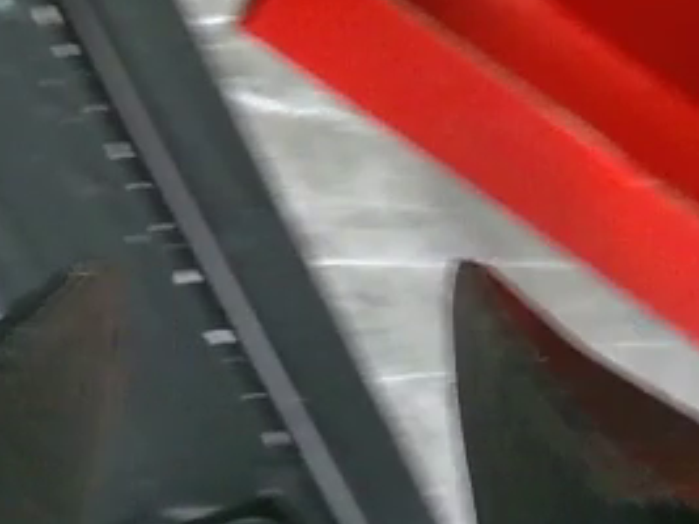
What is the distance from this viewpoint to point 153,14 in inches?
10.47

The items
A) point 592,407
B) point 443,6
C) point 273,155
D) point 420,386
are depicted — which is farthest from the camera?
point 420,386

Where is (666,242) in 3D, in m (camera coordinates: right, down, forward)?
(0.055, -0.004, 0.181)

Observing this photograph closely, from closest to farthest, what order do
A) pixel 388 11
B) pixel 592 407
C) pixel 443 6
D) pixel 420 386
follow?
pixel 592 407 < pixel 388 11 < pixel 443 6 < pixel 420 386

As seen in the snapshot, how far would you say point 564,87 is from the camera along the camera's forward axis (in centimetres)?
24.2

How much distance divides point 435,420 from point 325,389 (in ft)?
0.110

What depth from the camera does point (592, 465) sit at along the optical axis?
7.9cm

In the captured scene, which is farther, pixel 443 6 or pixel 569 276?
pixel 569 276

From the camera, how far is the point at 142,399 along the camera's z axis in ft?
1.029

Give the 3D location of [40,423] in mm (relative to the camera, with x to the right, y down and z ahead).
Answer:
(-32, 17, 109)

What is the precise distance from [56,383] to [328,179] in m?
0.171

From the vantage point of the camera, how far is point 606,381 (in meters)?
0.100

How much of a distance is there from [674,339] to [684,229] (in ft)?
0.396

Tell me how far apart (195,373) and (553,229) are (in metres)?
0.153

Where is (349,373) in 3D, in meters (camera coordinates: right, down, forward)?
(0.000, 0.032, 0.308)

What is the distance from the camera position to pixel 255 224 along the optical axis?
11.40 inches

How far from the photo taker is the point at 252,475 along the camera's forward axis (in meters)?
0.324

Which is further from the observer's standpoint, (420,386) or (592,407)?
(420,386)

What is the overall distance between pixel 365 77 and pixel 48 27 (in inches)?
4.87

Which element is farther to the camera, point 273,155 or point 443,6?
point 273,155

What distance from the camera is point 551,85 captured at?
242mm

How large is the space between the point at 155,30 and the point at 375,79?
108 mm

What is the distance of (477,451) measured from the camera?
4.95 inches
